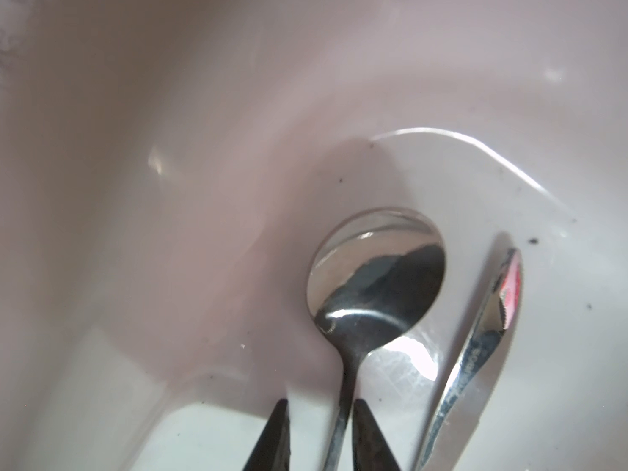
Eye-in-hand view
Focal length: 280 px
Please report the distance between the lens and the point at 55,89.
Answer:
7.3 cm
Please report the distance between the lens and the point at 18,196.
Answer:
7.9 cm
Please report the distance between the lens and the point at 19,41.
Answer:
7.2 cm
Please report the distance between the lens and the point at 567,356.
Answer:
8.9 cm
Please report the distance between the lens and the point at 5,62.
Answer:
7.3 cm
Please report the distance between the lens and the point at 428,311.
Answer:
8.4 cm
